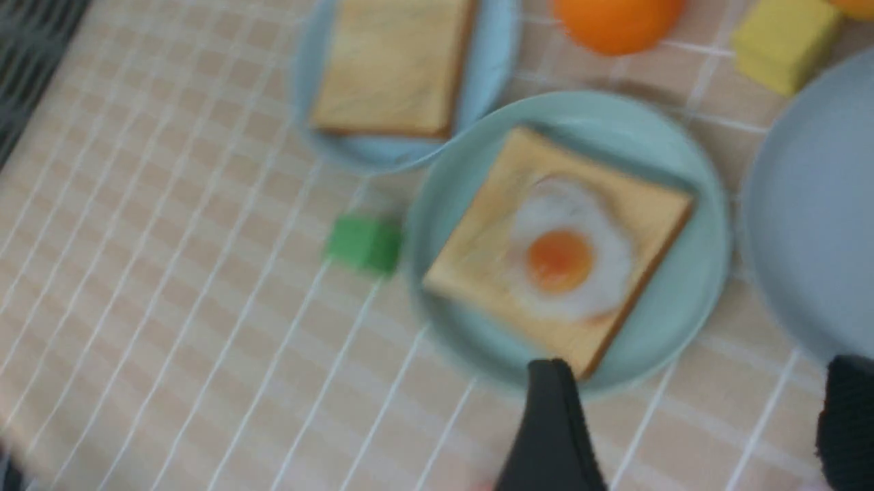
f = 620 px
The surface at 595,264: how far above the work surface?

2.3 centimeters

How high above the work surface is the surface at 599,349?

1.8 centimeters

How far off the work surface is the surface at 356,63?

2.1 centimeters

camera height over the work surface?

34.4 centimeters

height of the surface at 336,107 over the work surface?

2.1 centimeters

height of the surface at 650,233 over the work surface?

2.0 centimeters

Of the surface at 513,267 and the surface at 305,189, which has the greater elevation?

the surface at 513,267

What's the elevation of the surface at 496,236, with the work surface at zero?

2.1 centimeters

